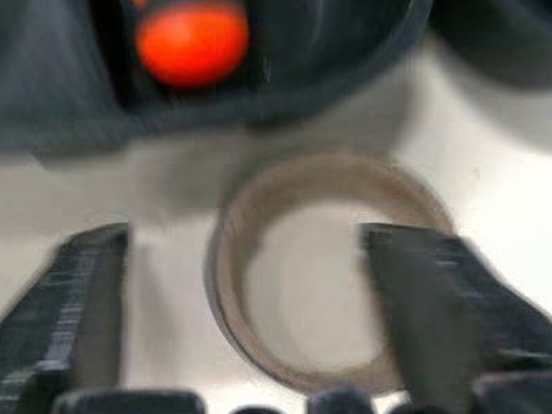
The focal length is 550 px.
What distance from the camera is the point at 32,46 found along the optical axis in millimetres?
104

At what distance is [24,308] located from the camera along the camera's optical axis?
6.7 cm

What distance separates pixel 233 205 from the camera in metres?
0.119

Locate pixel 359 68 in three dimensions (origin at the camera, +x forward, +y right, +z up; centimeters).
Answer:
(10.6, 1.6, 2.6)

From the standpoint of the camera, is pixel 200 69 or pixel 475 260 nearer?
pixel 475 260

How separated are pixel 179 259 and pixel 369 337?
0.148 ft

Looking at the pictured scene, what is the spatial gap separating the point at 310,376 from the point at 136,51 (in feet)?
0.264

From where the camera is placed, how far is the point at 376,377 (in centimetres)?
12.4

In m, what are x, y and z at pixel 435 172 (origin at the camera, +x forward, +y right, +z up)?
(0.131, 0.037, 0.008)

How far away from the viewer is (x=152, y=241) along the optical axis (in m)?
0.114

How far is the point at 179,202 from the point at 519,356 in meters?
0.073

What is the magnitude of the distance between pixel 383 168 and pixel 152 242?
55mm

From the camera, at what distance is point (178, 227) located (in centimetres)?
11.6

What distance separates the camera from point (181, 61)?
0.112 metres

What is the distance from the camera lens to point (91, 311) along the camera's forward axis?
0.245ft

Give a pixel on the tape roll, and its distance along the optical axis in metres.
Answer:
(320, 270), 0.123 metres

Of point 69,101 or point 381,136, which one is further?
point 381,136

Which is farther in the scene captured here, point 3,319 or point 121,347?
point 121,347
